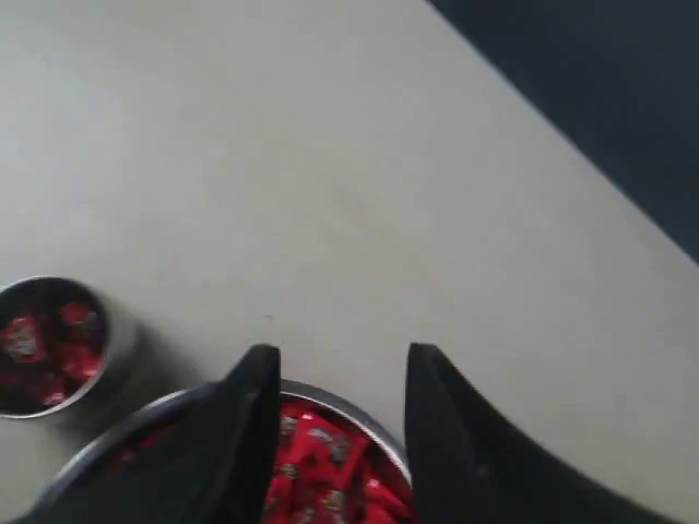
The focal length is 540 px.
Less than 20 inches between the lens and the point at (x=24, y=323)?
Yes
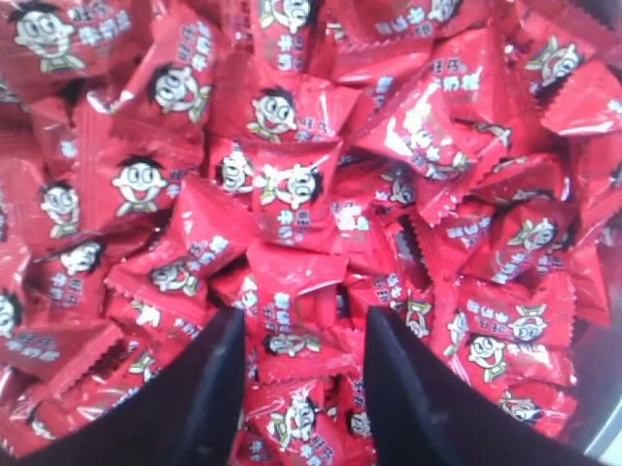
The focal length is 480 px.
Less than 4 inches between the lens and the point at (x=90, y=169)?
No
